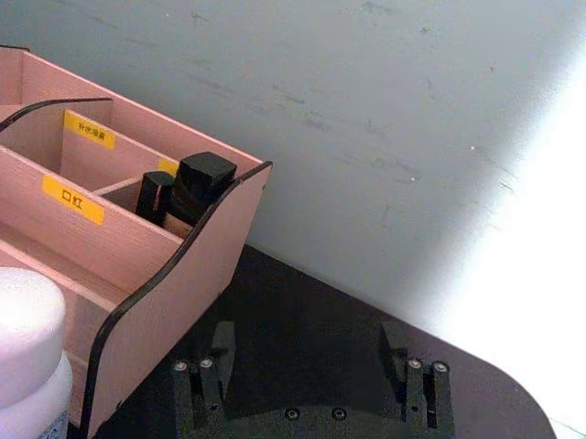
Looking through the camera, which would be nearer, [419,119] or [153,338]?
[153,338]

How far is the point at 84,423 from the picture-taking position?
19.8 centimetres

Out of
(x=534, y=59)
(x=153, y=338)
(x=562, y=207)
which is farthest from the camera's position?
(x=562, y=207)

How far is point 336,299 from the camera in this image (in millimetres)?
415

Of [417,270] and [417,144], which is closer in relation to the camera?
[417,144]

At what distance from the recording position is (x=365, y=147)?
1.254ft

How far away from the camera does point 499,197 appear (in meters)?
0.363

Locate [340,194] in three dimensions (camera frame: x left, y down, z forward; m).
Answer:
(-0.056, -0.029, 0.409)

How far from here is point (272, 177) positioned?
1.394ft

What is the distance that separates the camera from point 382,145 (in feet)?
1.237

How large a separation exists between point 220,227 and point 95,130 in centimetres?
13.5

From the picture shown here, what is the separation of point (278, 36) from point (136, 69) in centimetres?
18.0

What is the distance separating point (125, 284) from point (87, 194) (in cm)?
6.7

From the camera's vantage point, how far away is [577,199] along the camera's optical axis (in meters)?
0.345

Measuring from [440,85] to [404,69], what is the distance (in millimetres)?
38

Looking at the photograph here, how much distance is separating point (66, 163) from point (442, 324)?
1.418 ft

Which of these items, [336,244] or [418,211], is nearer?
[418,211]

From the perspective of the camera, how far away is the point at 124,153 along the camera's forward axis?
0.288m

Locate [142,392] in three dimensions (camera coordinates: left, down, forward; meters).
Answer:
(0.102, 0.119, 0.246)

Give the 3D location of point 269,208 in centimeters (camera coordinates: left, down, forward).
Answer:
(2.6, -1.3, 44.0)

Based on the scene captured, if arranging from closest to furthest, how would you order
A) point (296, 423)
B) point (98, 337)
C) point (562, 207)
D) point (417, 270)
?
point (296, 423) < point (98, 337) < point (562, 207) < point (417, 270)

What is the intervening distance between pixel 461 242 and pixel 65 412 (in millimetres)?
375

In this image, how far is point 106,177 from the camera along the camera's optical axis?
0.302m
